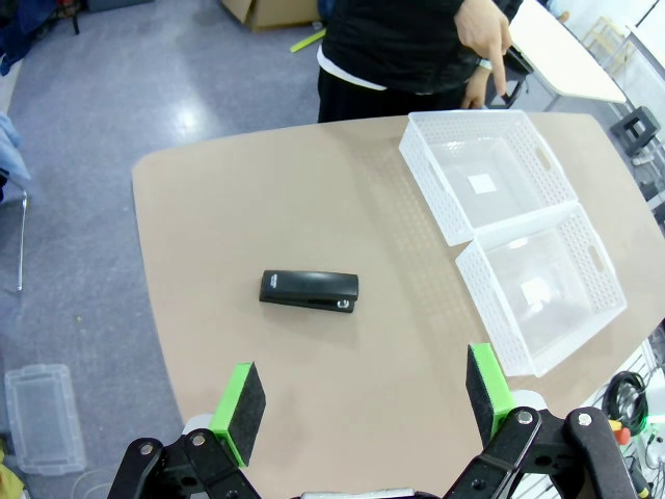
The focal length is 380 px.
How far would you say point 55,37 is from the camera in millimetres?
1688

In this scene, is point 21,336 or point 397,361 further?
point 21,336

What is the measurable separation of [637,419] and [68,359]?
69.67 inches

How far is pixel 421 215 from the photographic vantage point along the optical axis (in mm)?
570

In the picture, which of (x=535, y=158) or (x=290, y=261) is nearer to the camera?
(x=290, y=261)

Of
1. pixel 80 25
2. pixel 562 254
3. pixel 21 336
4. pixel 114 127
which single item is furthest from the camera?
pixel 80 25

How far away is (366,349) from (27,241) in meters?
1.528

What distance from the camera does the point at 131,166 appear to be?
4.810 ft

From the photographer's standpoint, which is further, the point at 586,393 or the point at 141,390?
the point at 141,390

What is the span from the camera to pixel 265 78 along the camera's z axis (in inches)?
72.82

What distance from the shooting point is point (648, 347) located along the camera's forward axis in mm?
770

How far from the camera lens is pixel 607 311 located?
1.791 ft

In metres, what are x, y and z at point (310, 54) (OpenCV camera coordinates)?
(-0.138, -1.176, 1.998)

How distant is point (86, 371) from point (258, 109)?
1399 mm

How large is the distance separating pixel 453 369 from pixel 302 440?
222 mm

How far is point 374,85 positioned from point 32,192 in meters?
1.539

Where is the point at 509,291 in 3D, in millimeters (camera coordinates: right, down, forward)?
(279, 57, 554)

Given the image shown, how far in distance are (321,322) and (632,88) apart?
4197mm

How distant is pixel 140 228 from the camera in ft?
1.491

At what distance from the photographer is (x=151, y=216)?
465mm

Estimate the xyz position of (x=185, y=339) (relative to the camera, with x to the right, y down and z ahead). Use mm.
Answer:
(-175, 99, 417)

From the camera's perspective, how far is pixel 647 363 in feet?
2.465

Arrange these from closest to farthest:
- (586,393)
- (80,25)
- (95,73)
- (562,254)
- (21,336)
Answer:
(586,393) → (562,254) → (21,336) → (95,73) → (80,25)
